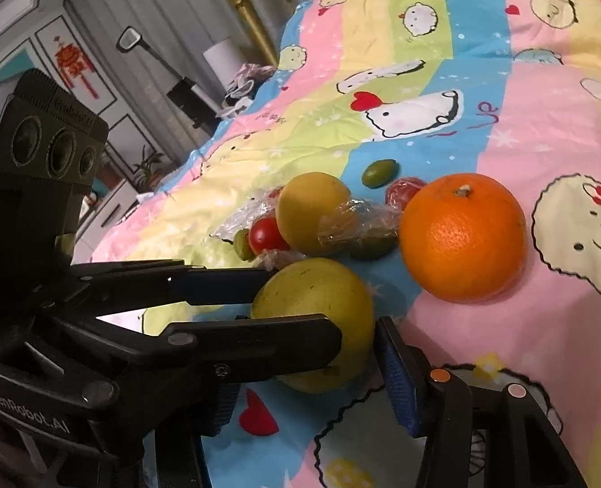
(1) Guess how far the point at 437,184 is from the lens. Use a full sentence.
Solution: The point at 437,184 lies at roughly 4.6 inches from the camera.
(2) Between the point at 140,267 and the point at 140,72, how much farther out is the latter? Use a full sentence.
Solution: The range offset of the point at 140,72 beyond the point at 140,267 is 53.2 inches.
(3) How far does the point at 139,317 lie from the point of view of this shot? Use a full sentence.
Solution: From the viewpoint of this photo, the point at 139,317 is 8.9 inches away.
